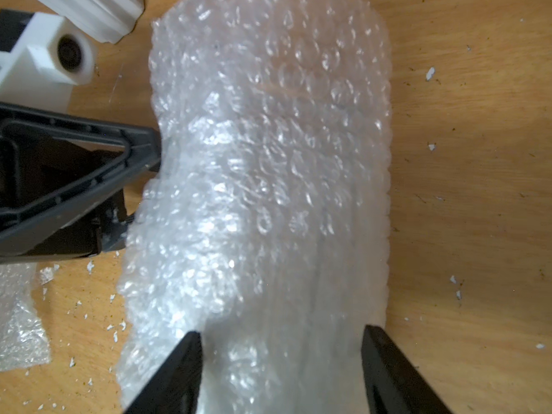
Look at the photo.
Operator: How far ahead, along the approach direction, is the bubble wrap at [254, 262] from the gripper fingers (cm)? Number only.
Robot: 1.5
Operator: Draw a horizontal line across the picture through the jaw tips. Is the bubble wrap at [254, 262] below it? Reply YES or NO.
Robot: NO.
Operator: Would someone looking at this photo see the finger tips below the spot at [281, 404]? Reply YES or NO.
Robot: NO.
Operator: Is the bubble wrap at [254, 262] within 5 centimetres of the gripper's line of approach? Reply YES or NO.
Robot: YES.
